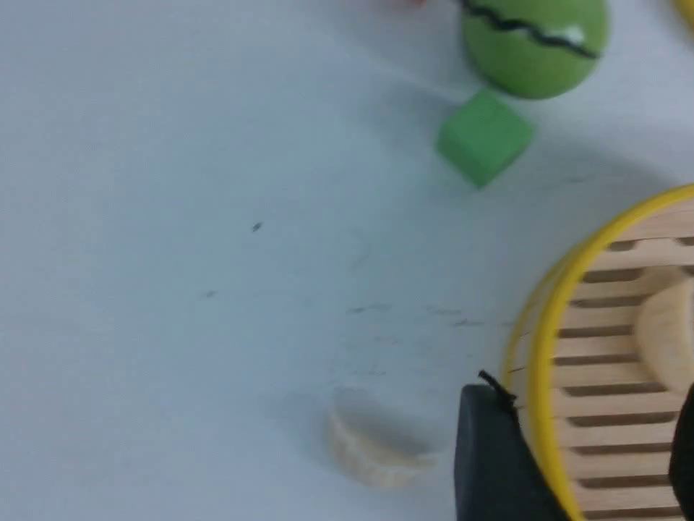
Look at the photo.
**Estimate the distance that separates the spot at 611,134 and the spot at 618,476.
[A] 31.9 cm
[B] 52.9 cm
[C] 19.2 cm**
[C]

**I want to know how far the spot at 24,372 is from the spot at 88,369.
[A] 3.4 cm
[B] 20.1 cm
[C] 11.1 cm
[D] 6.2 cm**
[A]

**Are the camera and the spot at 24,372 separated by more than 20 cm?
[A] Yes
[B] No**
[A]

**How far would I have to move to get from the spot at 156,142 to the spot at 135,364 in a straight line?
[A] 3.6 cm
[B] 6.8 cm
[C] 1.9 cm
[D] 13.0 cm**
[D]

